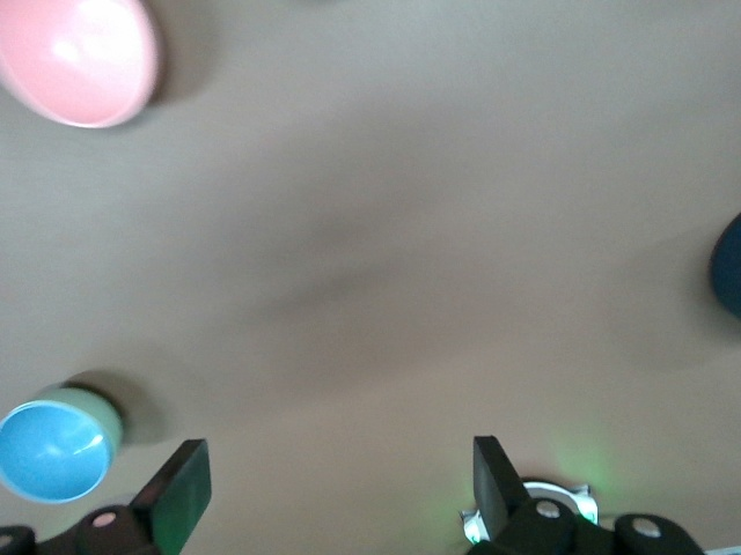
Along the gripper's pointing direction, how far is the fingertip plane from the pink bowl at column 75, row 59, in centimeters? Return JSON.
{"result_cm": 26.2}
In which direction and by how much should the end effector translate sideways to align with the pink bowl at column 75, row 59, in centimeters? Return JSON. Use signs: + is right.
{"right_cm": -25.2}
